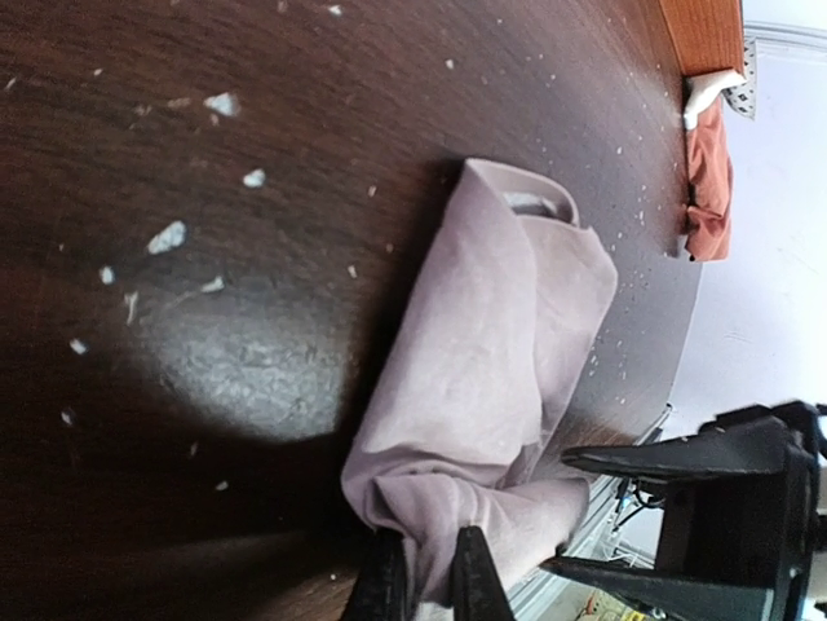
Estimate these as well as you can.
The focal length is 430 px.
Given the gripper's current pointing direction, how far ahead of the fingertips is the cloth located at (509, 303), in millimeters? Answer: 27mm.
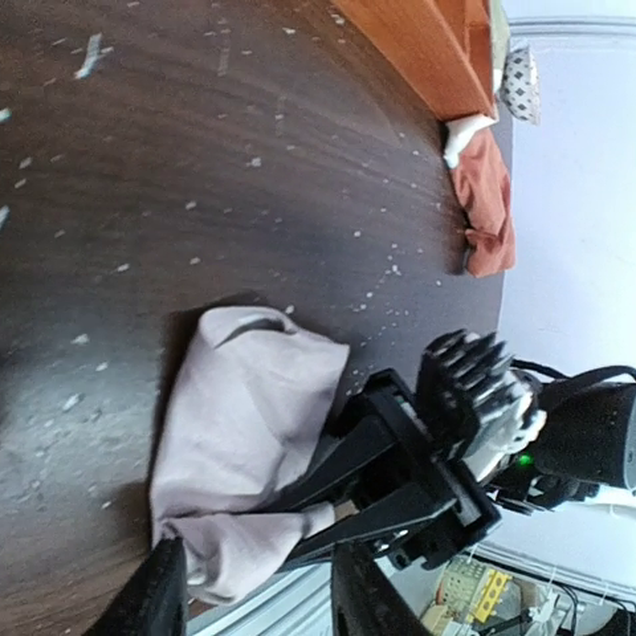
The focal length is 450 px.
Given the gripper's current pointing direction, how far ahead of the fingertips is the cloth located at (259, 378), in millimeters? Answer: 98mm.
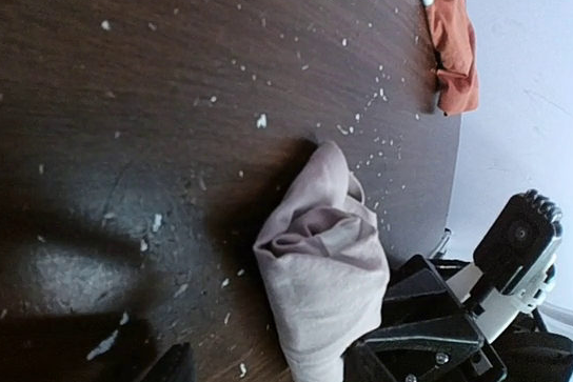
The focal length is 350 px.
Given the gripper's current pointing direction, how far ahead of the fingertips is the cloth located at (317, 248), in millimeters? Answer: 33mm.
